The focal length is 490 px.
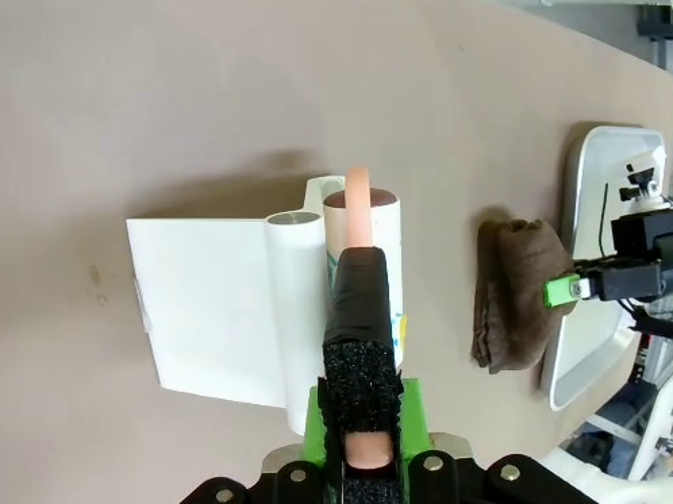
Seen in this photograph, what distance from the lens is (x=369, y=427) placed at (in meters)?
0.126

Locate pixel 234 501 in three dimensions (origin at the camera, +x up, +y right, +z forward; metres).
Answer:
(-0.055, -0.023, 0.098)

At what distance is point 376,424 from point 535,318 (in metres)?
0.327

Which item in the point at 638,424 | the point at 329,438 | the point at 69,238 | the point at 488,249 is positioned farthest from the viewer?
the point at 638,424

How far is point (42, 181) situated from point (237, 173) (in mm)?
109

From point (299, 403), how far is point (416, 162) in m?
0.206

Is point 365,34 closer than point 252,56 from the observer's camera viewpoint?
No

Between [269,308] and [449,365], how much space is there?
0.872 feet

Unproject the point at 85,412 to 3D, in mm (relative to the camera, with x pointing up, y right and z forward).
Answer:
(-90, -146, 247)

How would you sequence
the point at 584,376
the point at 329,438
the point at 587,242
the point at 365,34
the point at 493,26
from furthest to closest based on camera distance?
the point at 584,376, the point at 587,242, the point at 493,26, the point at 365,34, the point at 329,438

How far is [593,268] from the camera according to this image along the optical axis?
0.390 m

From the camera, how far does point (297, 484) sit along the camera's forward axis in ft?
0.332

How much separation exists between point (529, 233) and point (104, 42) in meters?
0.339

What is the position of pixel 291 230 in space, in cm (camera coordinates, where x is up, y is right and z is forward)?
(0.9, -1.8, 19.7)

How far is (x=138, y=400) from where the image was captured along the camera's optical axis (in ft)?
0.875

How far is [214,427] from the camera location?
0.995 feet

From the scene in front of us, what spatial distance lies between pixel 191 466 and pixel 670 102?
2.874ft

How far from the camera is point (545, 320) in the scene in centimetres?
40.8

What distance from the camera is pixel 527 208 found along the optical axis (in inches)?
18.06

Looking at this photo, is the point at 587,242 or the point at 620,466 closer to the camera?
the point at 587,242

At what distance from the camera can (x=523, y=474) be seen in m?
0.098

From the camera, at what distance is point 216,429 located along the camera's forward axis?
12.00 inches

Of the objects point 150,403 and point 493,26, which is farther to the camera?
point 493,26
